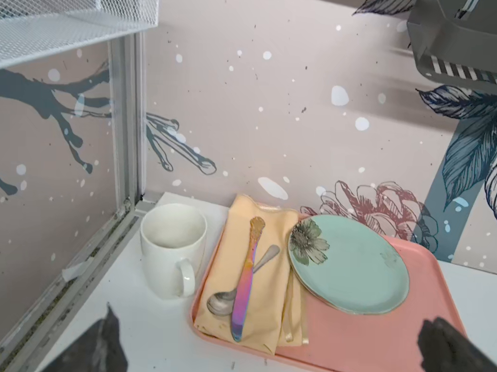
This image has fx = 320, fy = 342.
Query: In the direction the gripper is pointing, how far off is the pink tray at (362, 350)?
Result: 7.8 inches.
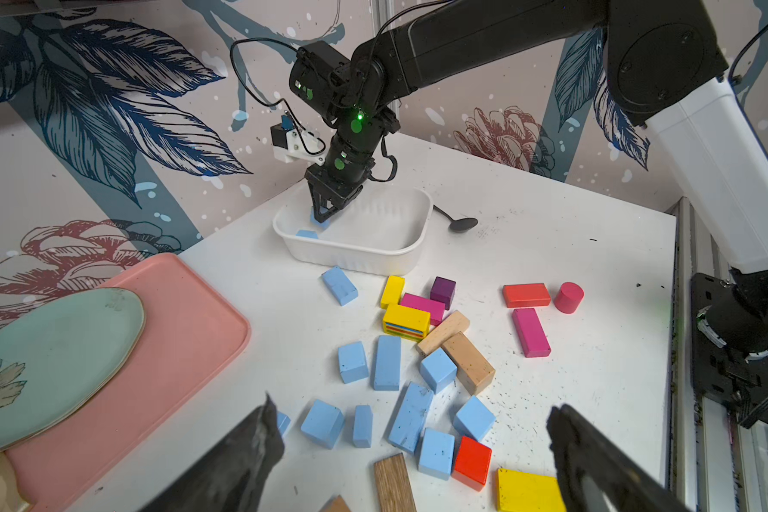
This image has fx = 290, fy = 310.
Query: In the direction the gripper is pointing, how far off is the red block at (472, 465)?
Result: 3.6 inches.
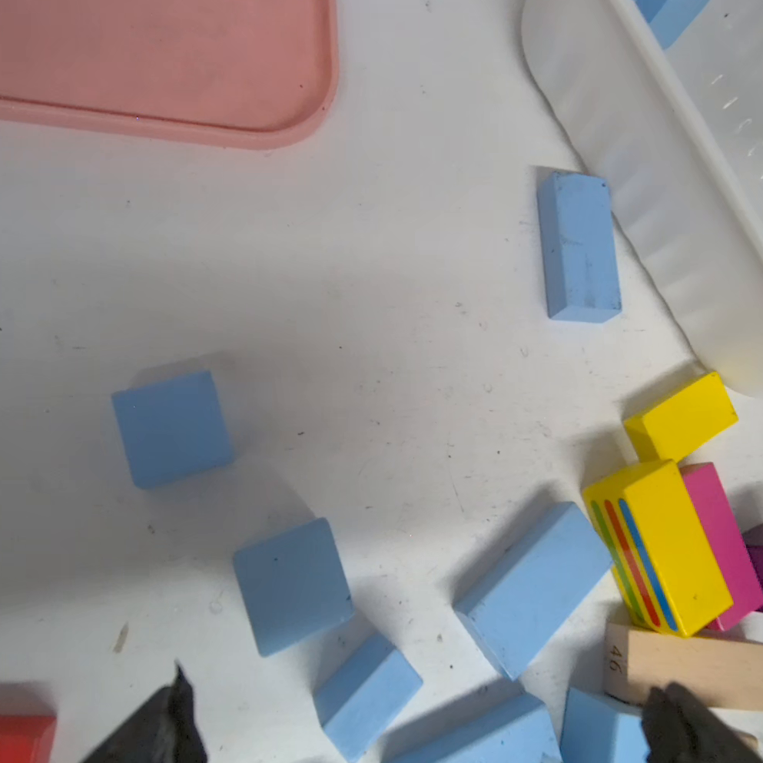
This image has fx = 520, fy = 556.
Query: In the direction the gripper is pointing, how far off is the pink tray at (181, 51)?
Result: 6.9 inches.
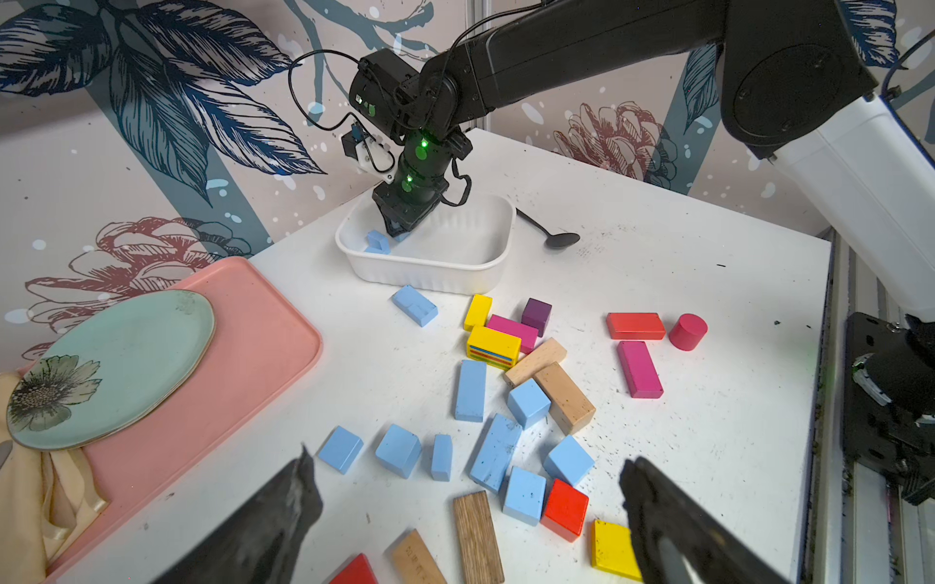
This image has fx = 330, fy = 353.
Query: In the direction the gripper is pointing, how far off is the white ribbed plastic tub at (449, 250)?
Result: 16.8 inches.
